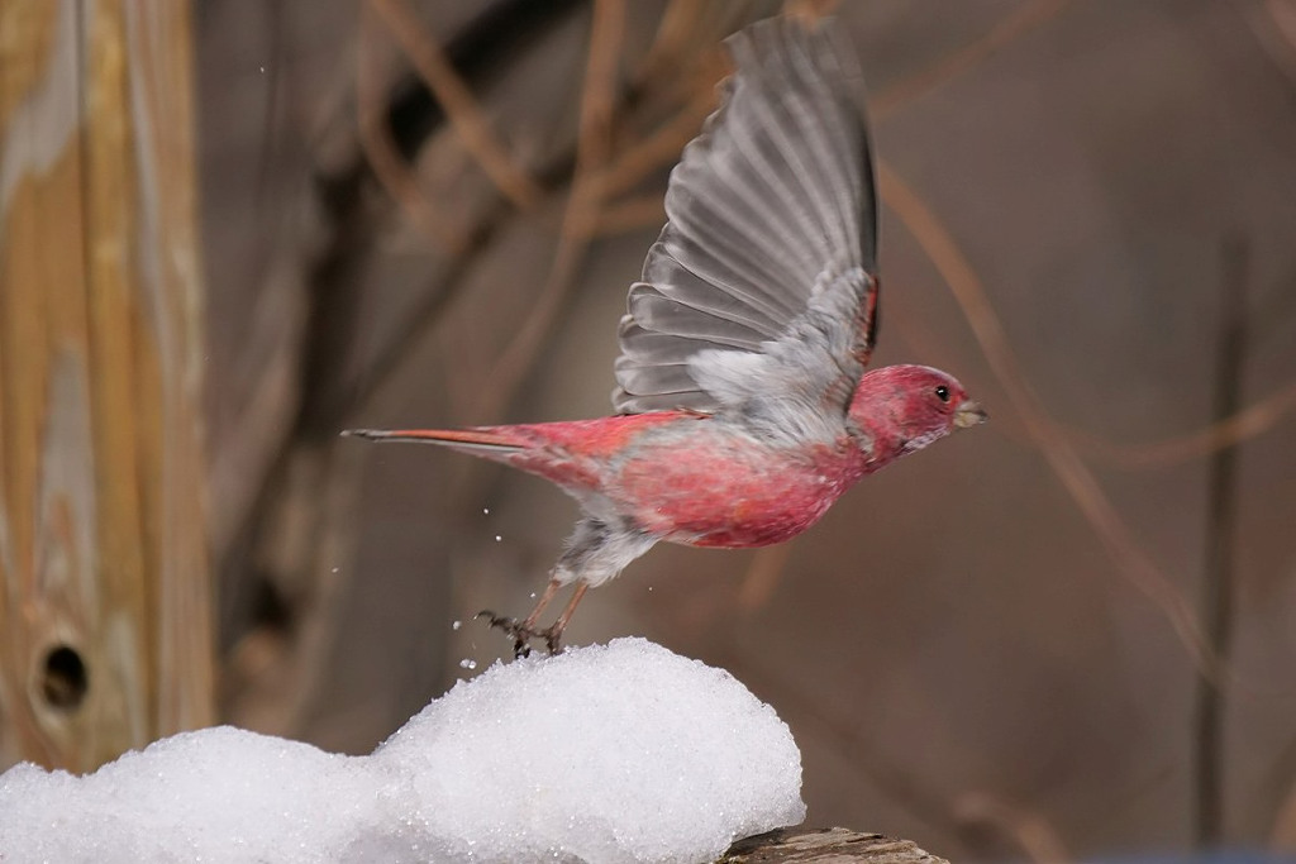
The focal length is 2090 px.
1. How far is point (x=778, y=194) from where the picture was taken? Report lengths in centimeters. Roughly is fine.
48 cm.
2. How far is the bird seen at (x=738, y=338) from where the picture was taken? Report lengths in centimeters. Roughly is fine.
50 cm.
3. How far is point (x=784, y=175) from where the picture was taken? Report lengths in centimeters. Roughly is fine.
48 cm.
4. How far is point (x=93, y=267) from where the picture was taken? Report lengths in centimeters. Roughly is fine.
54 cm.
